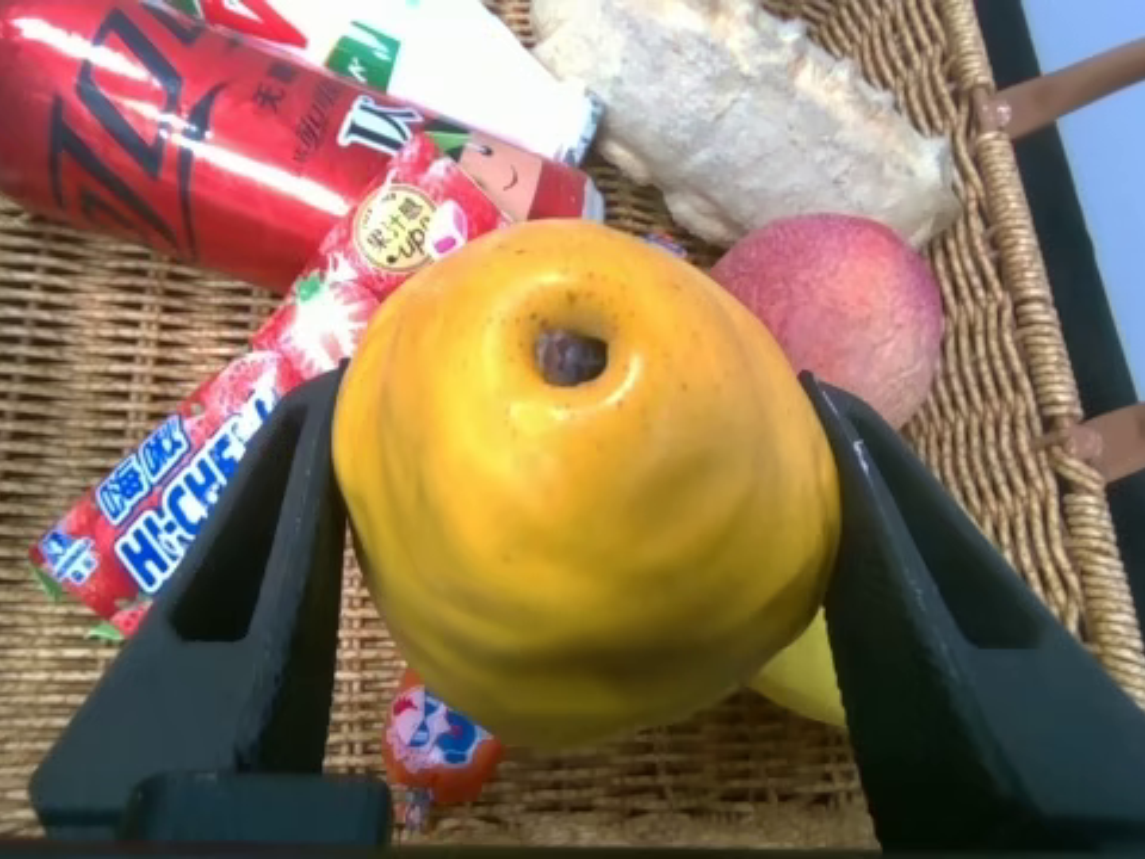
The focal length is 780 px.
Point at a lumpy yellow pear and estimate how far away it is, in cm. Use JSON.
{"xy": [585, 473], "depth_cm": 7.3}
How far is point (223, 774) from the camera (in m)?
0.066
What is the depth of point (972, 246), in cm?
24.0
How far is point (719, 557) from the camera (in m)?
0.081
